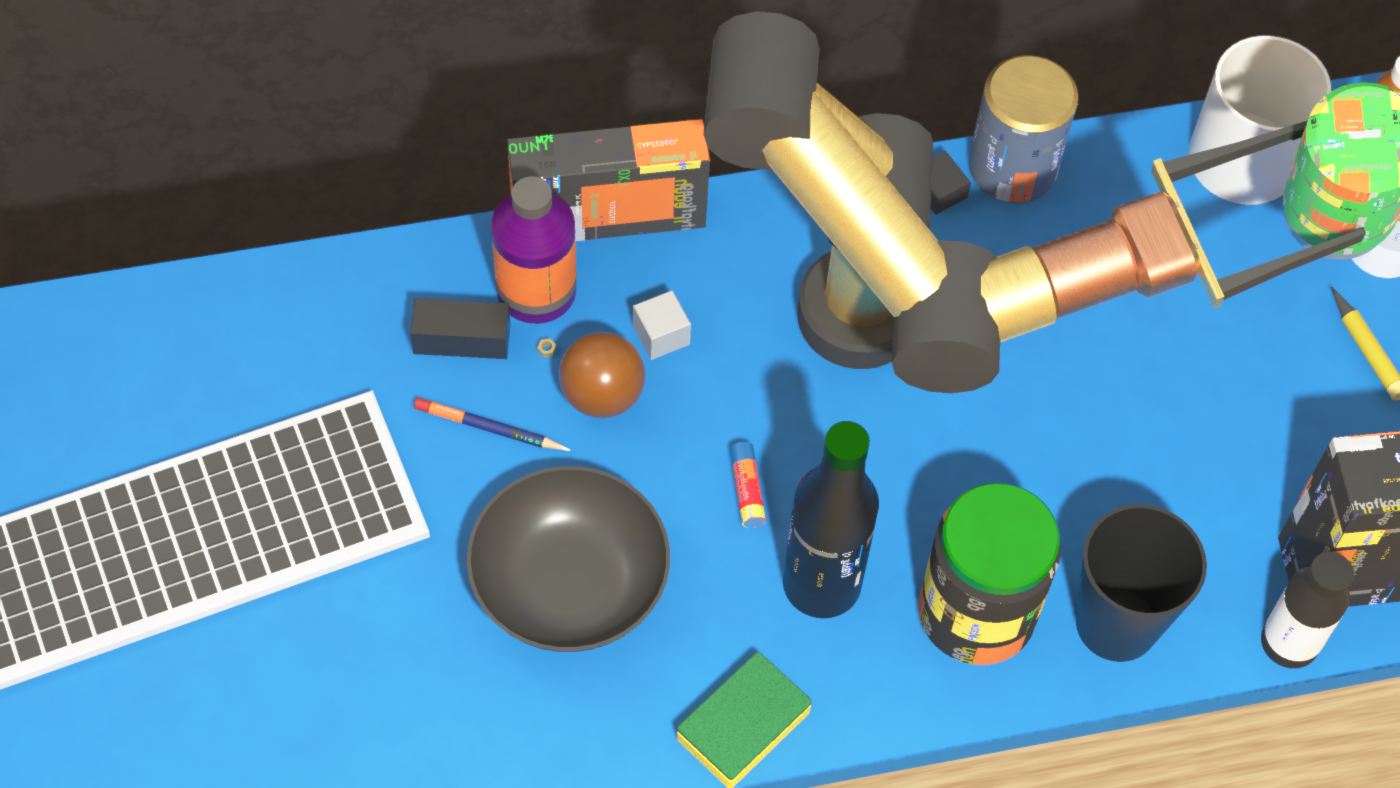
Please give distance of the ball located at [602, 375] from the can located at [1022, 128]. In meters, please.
0.39
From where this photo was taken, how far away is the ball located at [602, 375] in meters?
1.90
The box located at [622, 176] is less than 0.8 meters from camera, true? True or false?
false
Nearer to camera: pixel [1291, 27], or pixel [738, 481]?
pixel [738, 481]
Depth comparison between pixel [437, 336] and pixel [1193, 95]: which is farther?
pixel [1193, 95]
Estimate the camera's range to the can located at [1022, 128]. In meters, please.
1.97
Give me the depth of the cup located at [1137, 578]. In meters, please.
1.88
